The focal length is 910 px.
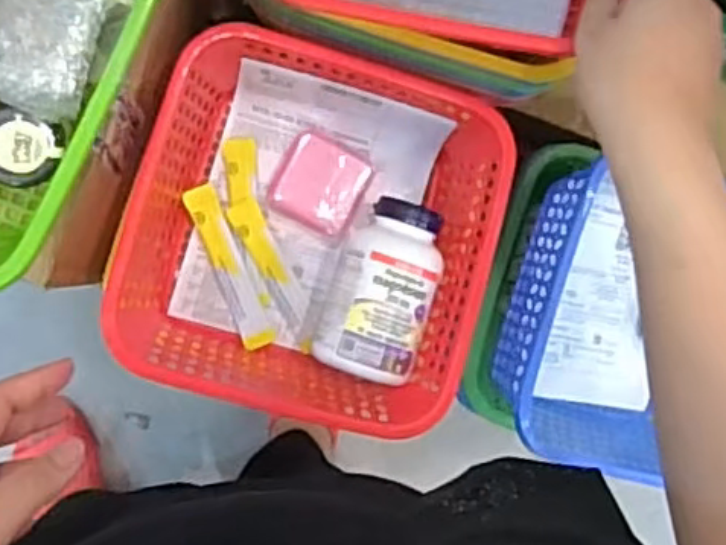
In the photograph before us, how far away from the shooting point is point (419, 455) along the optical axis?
131.4 centimetres

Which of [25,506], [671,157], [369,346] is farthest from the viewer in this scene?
[369,346]

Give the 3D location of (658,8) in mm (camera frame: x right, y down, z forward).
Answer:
(144, -129, 432)

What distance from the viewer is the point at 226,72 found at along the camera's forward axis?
61.0 centimetres

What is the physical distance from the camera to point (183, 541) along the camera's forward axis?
43.7 cm

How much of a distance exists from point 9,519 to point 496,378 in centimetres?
37.7

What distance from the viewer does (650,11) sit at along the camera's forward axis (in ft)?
1.421

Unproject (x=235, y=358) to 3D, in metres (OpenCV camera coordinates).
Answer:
(-0.083, 0.055, 0.610)

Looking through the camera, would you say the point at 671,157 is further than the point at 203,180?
No

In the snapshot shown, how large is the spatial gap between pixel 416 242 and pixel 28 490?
0.296 metres

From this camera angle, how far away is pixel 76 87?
0.445 metres

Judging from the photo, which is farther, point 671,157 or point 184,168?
point 184,168

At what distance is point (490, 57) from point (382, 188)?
14.1 centimetres

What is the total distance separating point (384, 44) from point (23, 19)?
0.698 ft

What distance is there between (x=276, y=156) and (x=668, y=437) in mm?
334

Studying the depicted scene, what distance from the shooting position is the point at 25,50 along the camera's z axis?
17.30 inches

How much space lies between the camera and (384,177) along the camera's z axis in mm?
647

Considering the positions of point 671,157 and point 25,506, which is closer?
point 25,506

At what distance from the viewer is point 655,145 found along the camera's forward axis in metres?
0.422

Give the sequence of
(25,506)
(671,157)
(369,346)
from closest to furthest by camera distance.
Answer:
(25,506) → (671,157) → (369,346)

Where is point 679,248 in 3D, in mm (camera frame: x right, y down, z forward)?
(143, -11, 408)

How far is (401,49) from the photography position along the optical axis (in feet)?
1.824

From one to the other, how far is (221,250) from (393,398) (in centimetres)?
15.1
